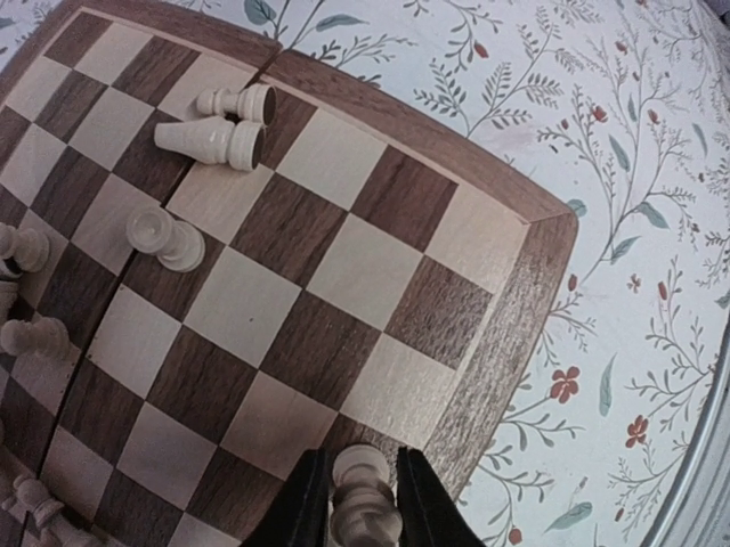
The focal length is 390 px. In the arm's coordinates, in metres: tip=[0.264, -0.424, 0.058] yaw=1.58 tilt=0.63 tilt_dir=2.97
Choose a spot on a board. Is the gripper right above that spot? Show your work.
Board: at (366, 299)
Spot straight below the gripper: (363, 464)
Offset right in the image ≈ 0.004 m
Offset up in the image ≈ 0.047 m
Image right, in the arm's axes = (cos(yaw), sin(yaw)) = (cos(1.58), sin(1.58)) = (-0.009, 1.000)
Image up, in the arm's axes = (-sin(yaw), cos(yaw)) = (-1.000, -0.009)
Move = offset right × image right + offset up × image up = 0.004 × (-0.009, 1.000) + 0.047 × (-1.000, -0.009) = (-0.047, 0.004) m
Goal = tip + move = (0.264, -0.424) + (-0.047, 0.004) = (0.217, -0.420) m
Distance to move = √((-0.047)² + 0.004²) = 0.047 m
Lined up (within 0.02 m)? 0.047 ≥ 0.02, so no
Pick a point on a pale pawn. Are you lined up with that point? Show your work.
Pale pawn: at (211, 141)
Spot straight below the gripper: (363, 464)
Offset right in the image ≈ -0.049 m
Offset up in the image ≈ 0.095 m
Image right, in the arm's axes = (cos(yaw), sin(yaw)) = (cos(1.58), sin(1.58)) = (-0.009, 1.000)
Image up, in the arm's axes = (-sin(yaw), cos(yaw)) = (-1.000, -0.009)
Move = offset right × image right + offset up × image up = -0.049 × (-0.009, 1.000) + 0.095 × (-1.000, -0.009) = (-0.095, -0.050) m
Goal = tip + move = (0.264, -0.424) + (-0.095, -0.050) = (0.169, -0.474) m
Distance to move = √((-0.095)² + (-0.050)²) = 0.107 m
Lined up (within 0.02 m)? 0.107 ≥ 0.02, so no
